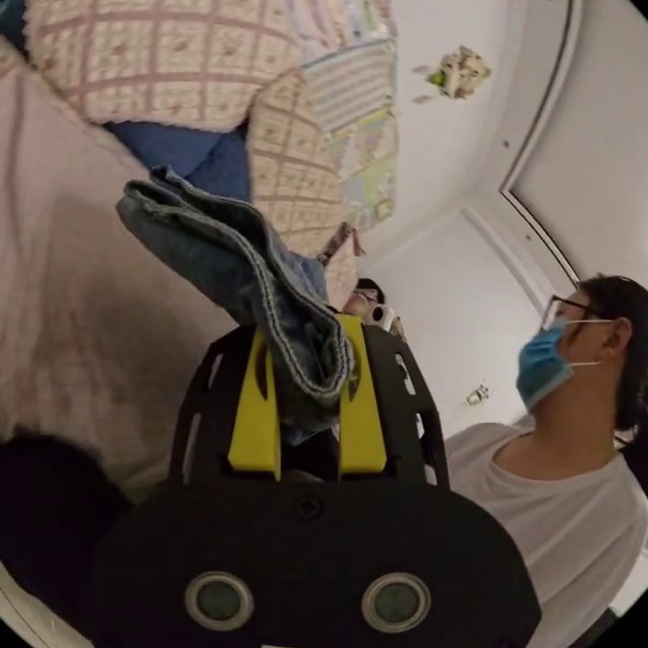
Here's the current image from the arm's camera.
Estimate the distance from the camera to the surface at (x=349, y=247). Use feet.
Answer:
9.1
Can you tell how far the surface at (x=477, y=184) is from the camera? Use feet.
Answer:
13.4
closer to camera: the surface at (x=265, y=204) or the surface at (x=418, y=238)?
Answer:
surface at (x=265, y=204)
